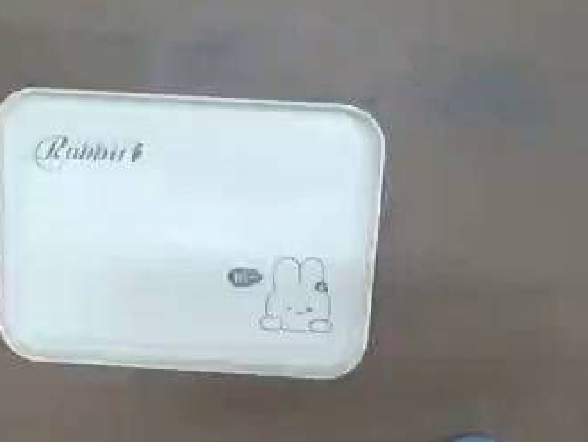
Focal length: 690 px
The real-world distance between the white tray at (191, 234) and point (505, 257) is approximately 25.5 cm.
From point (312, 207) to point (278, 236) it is 3.5 cm.
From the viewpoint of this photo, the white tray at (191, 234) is 56.1 cm away.
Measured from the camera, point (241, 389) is 57.5 cm away.
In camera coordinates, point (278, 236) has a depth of 56.3 cm.
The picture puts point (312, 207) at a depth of 56.1 cm.
